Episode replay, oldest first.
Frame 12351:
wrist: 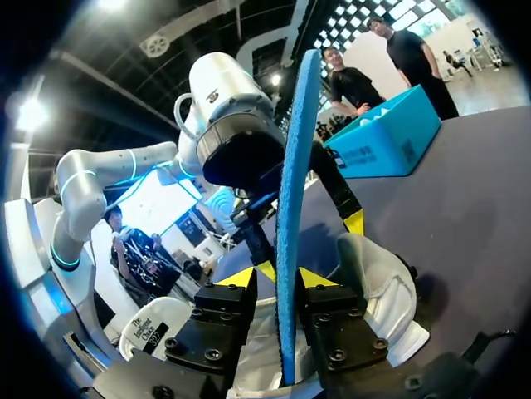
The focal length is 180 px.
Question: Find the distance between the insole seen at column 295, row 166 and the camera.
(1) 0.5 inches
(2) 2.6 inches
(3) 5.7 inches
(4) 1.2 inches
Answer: (2) 2.6 inches

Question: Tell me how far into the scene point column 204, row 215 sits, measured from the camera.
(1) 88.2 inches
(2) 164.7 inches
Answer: (2) 164.7 inches

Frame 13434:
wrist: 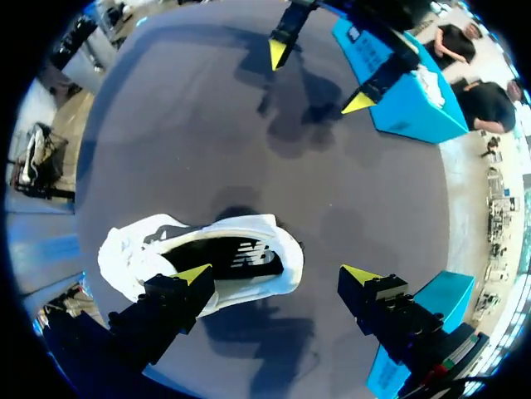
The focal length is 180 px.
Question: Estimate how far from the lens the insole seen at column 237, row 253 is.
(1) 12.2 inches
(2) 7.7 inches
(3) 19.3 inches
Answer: (2) 7.7 inches

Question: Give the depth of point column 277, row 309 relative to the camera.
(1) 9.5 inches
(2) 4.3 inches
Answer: (1) 9.5 inches

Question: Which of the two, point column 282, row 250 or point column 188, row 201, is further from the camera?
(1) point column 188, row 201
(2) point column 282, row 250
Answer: (1) point column 188, row 201

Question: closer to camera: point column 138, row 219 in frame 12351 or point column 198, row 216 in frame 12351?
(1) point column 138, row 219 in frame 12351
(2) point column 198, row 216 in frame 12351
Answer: (1) point column 138, row 219 in frame 12351

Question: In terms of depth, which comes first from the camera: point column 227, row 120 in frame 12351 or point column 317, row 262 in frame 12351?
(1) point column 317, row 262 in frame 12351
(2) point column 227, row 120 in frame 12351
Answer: (2) point column 227, row 120 in frame 12351

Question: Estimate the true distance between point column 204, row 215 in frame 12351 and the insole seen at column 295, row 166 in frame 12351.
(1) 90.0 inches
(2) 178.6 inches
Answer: (2) 178.6 inches

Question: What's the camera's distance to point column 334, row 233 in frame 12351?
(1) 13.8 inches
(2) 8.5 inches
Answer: (1) 13.8 inches

